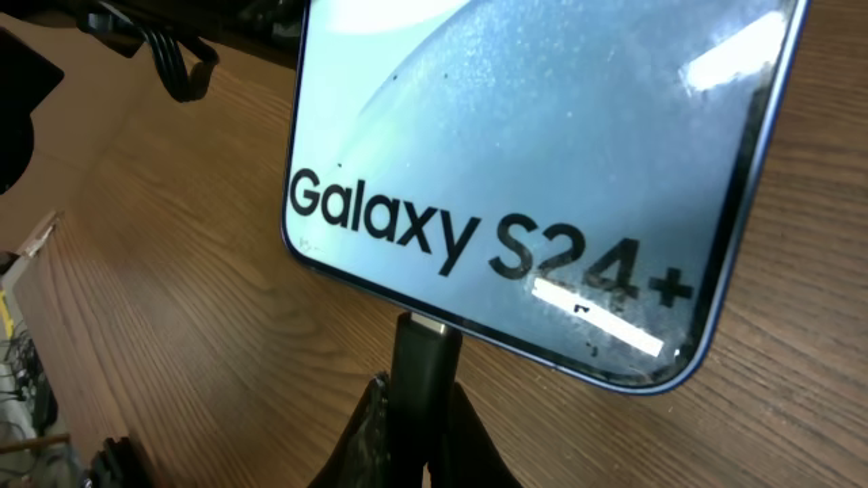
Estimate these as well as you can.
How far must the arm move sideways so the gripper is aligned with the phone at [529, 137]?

0.6 in right

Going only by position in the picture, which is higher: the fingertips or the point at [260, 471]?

the fingertips

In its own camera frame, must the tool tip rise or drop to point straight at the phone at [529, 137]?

up

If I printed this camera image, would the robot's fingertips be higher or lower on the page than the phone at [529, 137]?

lower

